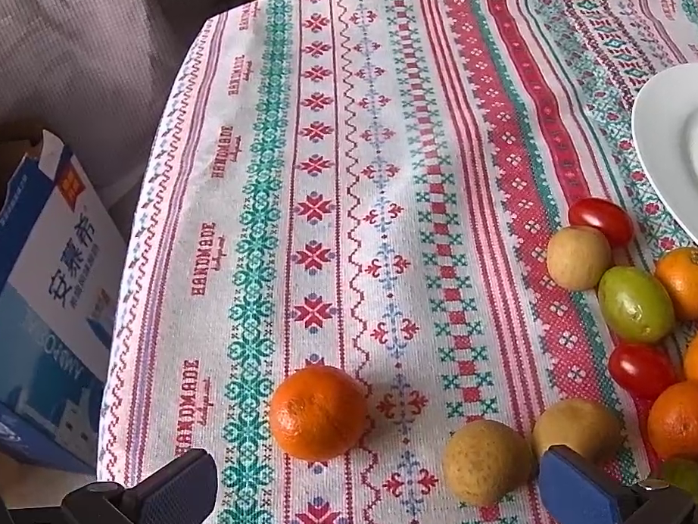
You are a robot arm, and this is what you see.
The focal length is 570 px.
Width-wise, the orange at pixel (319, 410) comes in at 0.03m.
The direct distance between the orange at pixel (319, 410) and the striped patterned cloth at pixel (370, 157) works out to 0.15m.
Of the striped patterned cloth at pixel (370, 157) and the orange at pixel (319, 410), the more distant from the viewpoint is the striped patterned cloth.
